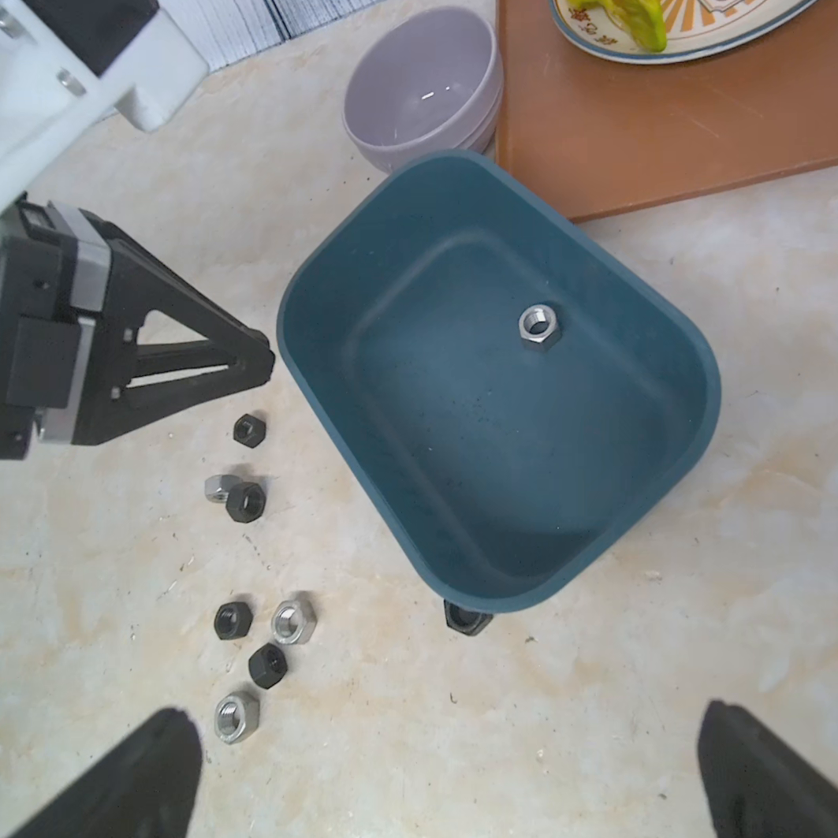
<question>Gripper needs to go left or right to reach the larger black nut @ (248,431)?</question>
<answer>left</answer>
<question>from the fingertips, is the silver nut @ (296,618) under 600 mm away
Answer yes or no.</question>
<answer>yes</answer>
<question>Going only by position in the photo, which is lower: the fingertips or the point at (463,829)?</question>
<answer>the point at (463,829)</answer>
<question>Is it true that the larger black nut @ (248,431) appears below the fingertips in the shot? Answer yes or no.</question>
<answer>no</answer>
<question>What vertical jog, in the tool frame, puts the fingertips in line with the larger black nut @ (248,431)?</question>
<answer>down: 92 mm</answer>
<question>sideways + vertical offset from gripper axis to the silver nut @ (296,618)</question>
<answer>left: 96 mm; down: 161 mm</answer>
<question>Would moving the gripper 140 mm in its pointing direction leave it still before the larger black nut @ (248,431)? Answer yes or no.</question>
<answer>yes</answer>
